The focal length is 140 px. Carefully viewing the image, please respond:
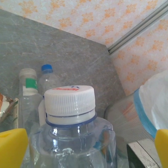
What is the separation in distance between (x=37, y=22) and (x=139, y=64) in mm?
507

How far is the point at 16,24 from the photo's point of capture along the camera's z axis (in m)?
0.435

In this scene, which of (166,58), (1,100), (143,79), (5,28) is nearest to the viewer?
(1,100)

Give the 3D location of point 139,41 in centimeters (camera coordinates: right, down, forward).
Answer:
(28.5, -22.2, 69.8)

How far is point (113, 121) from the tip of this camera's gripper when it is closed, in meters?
0.390

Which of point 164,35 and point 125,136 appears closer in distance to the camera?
point 125,136

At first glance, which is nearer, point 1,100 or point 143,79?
point 1,100

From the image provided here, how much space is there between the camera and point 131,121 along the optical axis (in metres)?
0.400

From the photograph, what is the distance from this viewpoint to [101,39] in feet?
2.336

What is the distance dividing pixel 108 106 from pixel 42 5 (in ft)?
1.400

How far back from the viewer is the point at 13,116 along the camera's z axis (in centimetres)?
31.5

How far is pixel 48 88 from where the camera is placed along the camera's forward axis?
35.2 cm

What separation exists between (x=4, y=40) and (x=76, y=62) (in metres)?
0.248

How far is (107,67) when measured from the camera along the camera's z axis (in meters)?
0.674

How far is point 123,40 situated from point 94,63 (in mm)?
248

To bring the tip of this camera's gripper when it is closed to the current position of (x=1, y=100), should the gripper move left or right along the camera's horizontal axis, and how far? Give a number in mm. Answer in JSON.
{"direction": "left", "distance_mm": 155}

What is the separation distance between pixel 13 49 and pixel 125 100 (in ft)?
1.254

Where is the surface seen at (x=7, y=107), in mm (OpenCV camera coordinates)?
(-140, 44, 255)

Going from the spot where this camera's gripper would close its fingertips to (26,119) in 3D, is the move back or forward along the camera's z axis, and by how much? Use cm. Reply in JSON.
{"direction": "forward", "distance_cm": 22.9}

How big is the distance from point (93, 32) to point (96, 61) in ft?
0.466

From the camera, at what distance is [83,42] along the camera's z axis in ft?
2.099

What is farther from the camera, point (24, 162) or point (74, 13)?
point (74, 13)

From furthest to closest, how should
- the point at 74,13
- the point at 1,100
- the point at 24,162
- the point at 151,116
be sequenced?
the point at 74,13, the point at 151,116, the point at 24,162, the point at 1,100

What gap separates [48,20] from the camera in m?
0.515

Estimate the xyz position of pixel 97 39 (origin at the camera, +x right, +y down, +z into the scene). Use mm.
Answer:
(71, -230, 700)

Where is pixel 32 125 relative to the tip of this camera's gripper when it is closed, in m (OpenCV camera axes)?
(-0.125, 0.062, 0.230)

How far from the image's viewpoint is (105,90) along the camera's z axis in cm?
58.1
